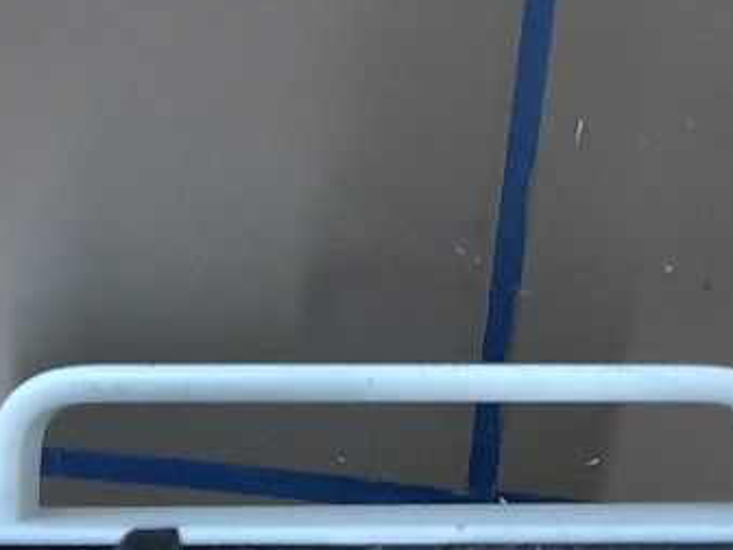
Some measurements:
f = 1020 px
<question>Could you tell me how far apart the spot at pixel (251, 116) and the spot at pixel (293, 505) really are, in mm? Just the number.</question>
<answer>130</answer>
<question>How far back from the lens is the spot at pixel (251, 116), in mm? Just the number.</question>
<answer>333</answer>
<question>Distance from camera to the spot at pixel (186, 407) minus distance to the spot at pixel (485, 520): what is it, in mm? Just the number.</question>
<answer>138</answer>
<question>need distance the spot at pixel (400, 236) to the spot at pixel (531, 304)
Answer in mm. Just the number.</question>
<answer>48</answer>
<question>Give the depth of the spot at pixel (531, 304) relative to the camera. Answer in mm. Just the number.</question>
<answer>334</answer>
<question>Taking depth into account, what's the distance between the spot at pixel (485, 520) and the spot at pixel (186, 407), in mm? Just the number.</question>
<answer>162</answer>
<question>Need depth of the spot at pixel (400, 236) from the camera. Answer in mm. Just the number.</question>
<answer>334</answer>
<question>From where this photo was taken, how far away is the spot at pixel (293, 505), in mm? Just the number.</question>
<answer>345</answer>
